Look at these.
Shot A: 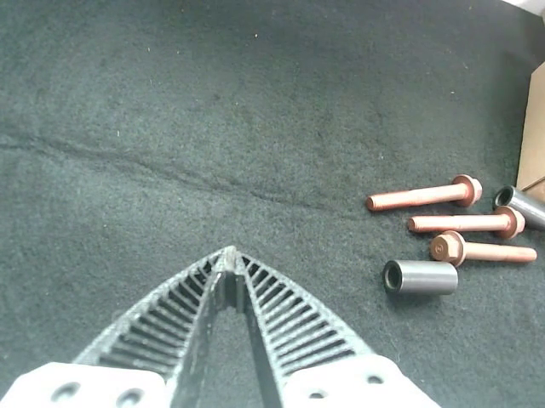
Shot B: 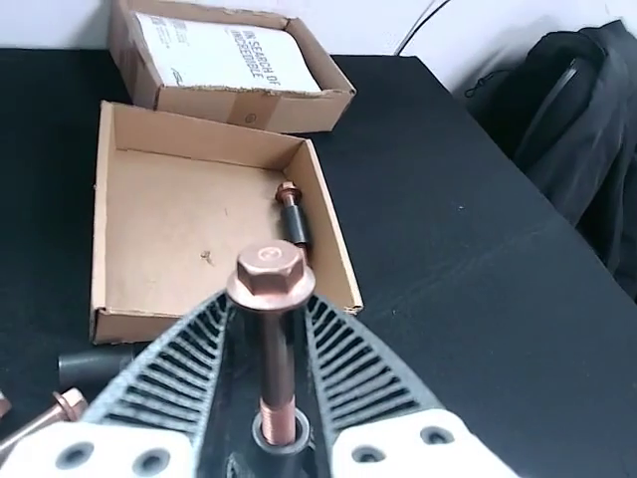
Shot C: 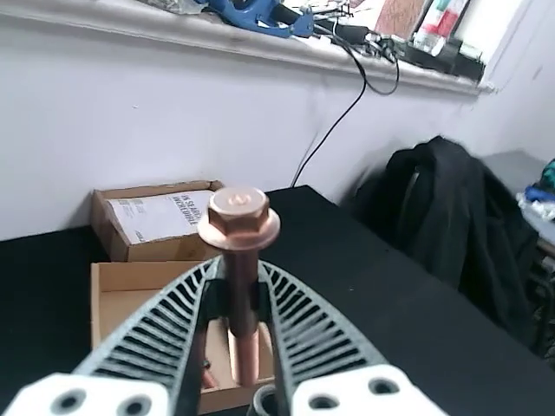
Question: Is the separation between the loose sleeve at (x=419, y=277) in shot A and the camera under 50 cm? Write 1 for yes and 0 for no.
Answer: 1

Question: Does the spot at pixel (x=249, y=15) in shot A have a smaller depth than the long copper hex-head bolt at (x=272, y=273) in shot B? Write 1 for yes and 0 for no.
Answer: 0

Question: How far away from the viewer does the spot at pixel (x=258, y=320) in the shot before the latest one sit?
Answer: 11.4 cm

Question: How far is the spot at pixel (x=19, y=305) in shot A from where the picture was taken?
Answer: 15.3 cm

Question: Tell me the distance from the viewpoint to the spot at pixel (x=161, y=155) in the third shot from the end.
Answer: 20.1 cm

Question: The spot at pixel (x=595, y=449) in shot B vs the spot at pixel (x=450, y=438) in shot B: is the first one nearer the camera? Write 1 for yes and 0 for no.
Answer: 0

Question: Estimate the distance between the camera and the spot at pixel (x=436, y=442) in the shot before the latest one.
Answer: 7.9 cm

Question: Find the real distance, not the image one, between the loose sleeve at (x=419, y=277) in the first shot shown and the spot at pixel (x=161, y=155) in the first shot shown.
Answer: 14.3 cm

